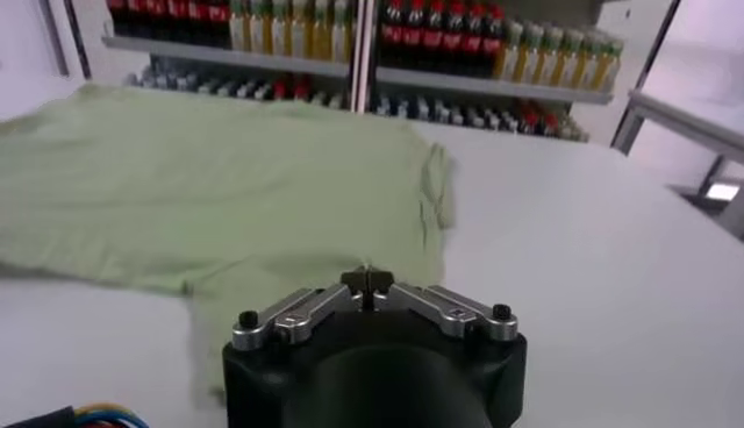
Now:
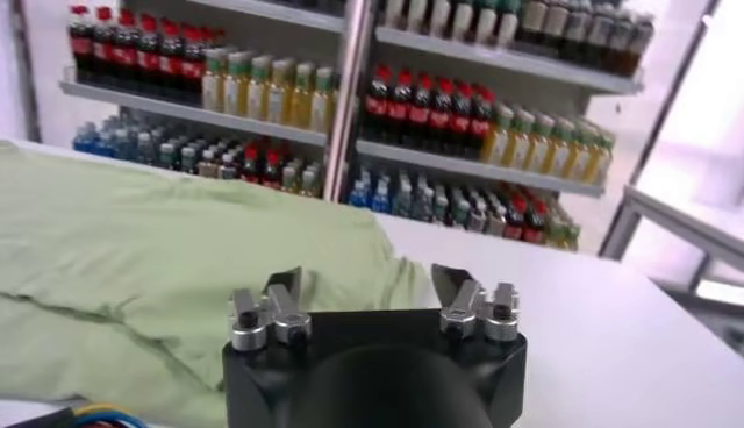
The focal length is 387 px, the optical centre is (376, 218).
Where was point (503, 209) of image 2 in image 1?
[516, 124]
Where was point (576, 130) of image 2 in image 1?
[585, 40]
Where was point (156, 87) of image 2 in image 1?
[186, 34]
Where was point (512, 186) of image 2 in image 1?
[523, 102]
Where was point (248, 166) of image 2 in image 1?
hidden
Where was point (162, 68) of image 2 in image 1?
[190, 14]
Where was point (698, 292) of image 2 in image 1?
[709, 194]
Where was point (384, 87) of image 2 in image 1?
[398, 14]
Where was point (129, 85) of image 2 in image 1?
[162, 34]
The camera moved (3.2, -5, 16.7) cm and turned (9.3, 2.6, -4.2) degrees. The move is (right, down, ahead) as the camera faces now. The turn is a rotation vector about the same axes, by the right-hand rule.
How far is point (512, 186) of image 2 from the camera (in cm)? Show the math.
Same point in image 1: (523, 102)
Lens distortion: small
Without the rotation = (523, 102) rotated by (-9.3, -2.6, 4.2) degrees = (504, 179)
Disparity in x = 504 - 512 = -8 px, too small to triangulate
Estimated depth ≈ 155.1 cm
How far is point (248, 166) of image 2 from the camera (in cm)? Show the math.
Same point in image 1: hidden, so can't triangulate
Estimated depth ≈ 134.9 cm
